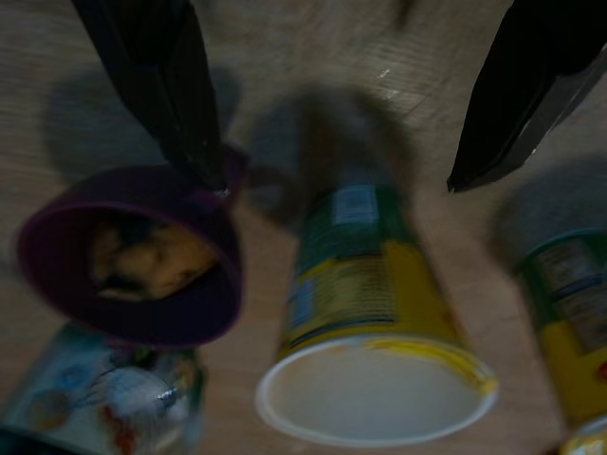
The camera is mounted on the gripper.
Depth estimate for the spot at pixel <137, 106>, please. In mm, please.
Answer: The depth is 72 millimetres.
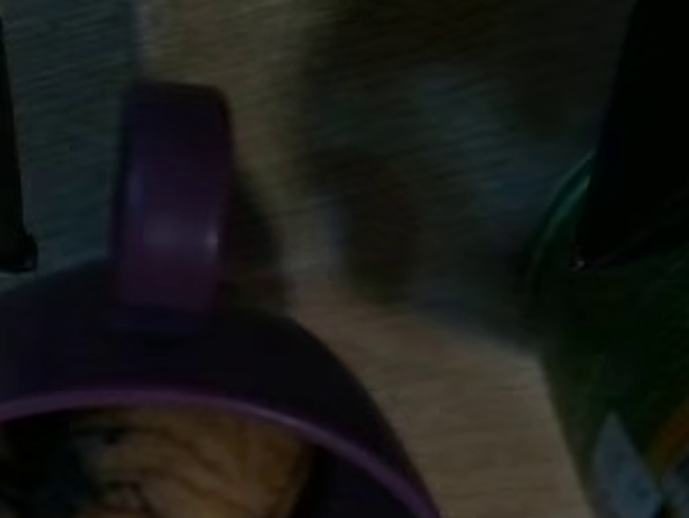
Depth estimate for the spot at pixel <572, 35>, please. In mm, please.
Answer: The depth is 162 millimetres.
